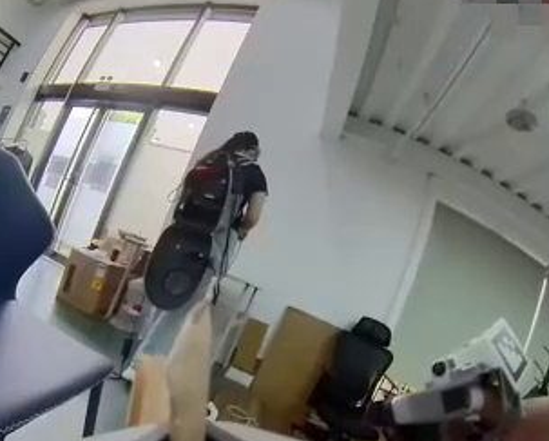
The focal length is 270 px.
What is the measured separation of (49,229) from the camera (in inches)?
23.09

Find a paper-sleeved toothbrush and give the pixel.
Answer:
(185,374)

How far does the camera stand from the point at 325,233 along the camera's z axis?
8.735 ft

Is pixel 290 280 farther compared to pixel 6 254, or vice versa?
pixel 290 280

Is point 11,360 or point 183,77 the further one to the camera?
point 183,77

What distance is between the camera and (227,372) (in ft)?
7.284

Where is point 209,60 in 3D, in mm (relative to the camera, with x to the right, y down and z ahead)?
(-738, -2188, 3574)

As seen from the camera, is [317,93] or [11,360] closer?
[11,360]

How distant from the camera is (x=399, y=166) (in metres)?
2.848

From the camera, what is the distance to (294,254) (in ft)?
8.553

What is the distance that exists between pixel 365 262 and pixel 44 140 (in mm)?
4662

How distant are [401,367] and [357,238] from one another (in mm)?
1263

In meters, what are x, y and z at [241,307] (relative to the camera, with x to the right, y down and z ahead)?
(-0.237, 0.683, 2.106)

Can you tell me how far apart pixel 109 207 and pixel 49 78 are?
3090 mm

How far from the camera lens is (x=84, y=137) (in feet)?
10.731

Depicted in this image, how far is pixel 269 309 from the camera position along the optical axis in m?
2.465

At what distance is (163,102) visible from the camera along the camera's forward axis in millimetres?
3304

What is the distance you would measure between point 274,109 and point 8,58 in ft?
17.675
